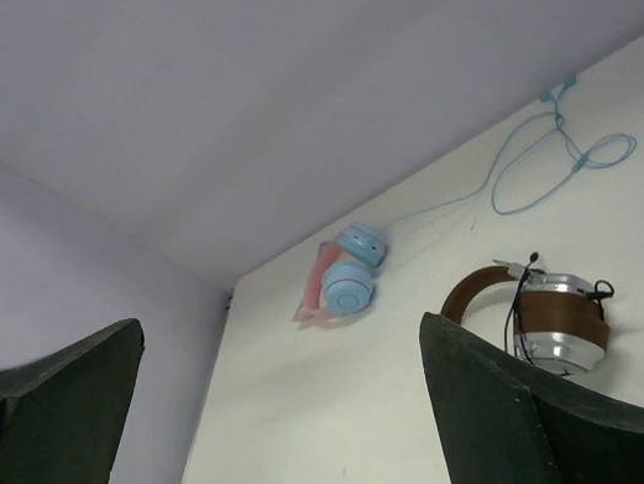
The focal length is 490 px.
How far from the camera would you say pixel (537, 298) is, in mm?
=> 483 millimeters.
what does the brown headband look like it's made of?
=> It looks like leather or a leather-like material.
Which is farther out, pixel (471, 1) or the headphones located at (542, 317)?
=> Pixel (471, 1).
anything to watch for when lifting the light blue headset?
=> grip gently, don't snag its cord
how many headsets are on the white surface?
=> two
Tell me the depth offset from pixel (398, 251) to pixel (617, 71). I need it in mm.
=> -131 millimeters.
